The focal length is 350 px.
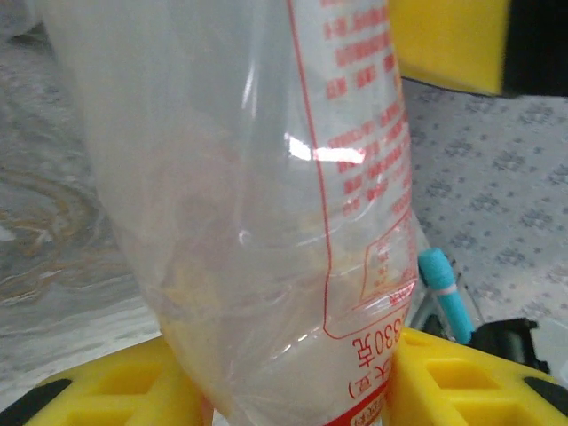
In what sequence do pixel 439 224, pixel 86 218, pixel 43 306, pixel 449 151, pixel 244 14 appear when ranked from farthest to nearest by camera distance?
pixel 439 224 → pixel 449 151 → pixel 86 218 → pixel 43 306 → pixel 244 14

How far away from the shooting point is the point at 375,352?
0.231 ft

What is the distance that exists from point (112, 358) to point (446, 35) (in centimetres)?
12.7

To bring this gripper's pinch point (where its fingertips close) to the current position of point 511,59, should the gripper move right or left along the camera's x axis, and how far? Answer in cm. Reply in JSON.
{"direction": "right", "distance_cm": 8.1}

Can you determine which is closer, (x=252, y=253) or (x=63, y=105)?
(x=252, y=253)

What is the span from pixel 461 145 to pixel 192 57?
697 millimetres

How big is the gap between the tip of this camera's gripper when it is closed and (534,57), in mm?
137

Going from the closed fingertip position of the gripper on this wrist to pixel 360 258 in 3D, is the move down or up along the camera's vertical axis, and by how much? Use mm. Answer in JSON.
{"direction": "up", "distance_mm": 26}

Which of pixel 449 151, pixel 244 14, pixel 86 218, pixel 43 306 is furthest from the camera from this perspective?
pixel 449 151

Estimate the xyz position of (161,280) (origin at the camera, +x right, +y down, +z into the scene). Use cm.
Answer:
(-2.3, 1.2, 6.3)

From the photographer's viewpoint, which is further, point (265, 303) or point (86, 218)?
point (86, 218)

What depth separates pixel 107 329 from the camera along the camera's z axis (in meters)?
0.214

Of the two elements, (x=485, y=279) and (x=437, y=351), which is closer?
(x=437, y=351)

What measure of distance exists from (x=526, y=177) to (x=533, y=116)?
4.13 inches

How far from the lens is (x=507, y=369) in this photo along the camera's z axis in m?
0.065

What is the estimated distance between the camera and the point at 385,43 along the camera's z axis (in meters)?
0.068

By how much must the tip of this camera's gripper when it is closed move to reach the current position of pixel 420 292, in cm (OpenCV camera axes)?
(20.8, 9.0, 45.7)

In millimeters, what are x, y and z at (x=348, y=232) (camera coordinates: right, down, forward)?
(11, 3, 65)

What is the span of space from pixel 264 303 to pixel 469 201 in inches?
27.96

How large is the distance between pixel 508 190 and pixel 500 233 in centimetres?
8.6

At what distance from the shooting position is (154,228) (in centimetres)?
6.3

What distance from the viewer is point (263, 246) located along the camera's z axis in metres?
0.061

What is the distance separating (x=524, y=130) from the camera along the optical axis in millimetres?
592

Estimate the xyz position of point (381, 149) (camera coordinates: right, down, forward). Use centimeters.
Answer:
(1.8, -1.3, 6.8)

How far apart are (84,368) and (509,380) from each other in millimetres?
80

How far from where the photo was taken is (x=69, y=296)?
204mm

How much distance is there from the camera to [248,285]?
0.200ft
